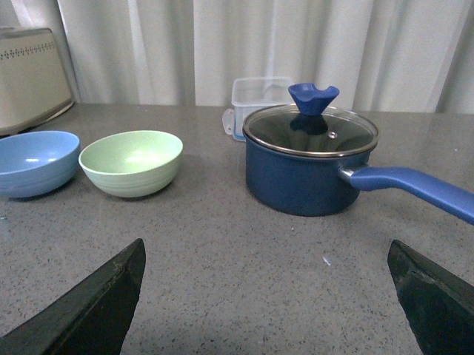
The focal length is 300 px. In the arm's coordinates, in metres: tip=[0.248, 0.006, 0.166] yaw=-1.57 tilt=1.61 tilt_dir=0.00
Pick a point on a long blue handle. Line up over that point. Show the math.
Long blue handle: pixel (452, 199)
Going straight down, the gripper lands: below the image
Error right in the image ≈ 0.156 m
Error up in the image ≈ 0.115 m
Image right, in the arm's axes = (cos(yaw), sin(yaw)) = (cos(-1.57), sin(-1.57)) = (0.001, -1.000)
Image up, in the arm's axes = (-sin(yaw), cos(yaw)) = (1.000, 0.001)
Move = error right × image right + error up × image up = 0.156 × (0.001, -1.000) + 0.115 × (1.000, 0.001) = (0.115, -0.156) m
Goal = tip + move = (0.248, 0.006) + (0.115, -0.156) = (0.363, -0.150) m
Length of the move = √(0.115² + (-0.156)²) = 0.194 m
Lined up before moving (within 0.02 m)? 0.194 ≥ 0.02, so no
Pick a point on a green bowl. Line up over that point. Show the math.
Green bowl: pixel (129, 164)
Going straight down, the gripper lands: below the image
Error right in the image ≈ -0.173 m
Error up in the image ≈ 0.321 m
Image right, in the arm's axes = (cos(yaw), sin(yaw)) = (cos(-1.57), sin(-1.57)) = (0.001, -1.000)
Image up, in the arm's axes = (-sin(yaw), cos(yaw)) = (1.000, 0.001)
Move = error right × image right + error up × image up = -0.173 × (0.001, -1.000) + 0.321 × (1.000, 0.001) = (0.321, 0.173) m
Goal = tip + move = (0.248, 0.006) + (0.321, 0.173) = (0.569, 0.179) m
Length of the move = √(0.321² + 0.173²) = 0.365 m
Lined up before moving (within 0.02 m)? 0.365 ≥ 0.02, so no
